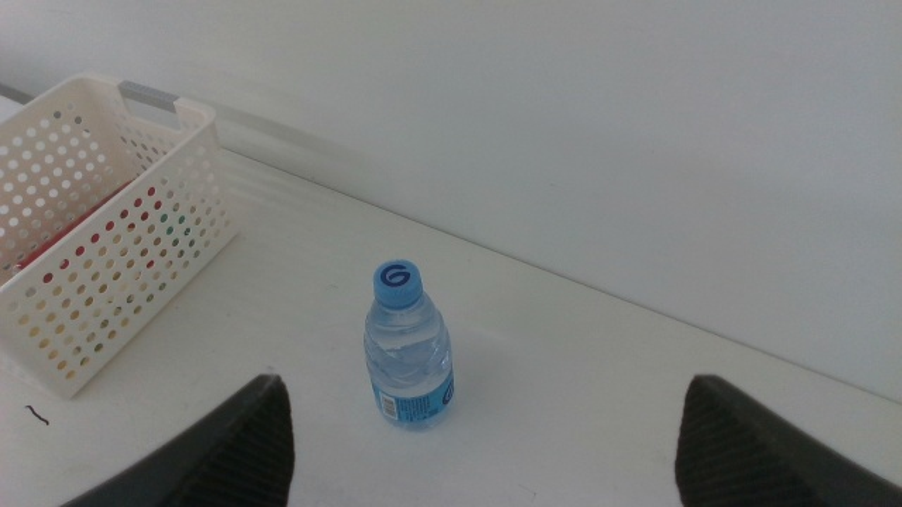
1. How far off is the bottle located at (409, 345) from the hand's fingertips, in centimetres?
33.2 centimetres.
